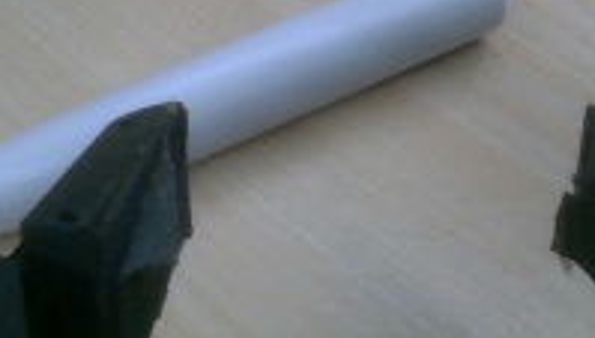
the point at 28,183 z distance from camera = 154 mm
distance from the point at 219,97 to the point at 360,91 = 42 mm
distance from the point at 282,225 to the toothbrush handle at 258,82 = 36 mm
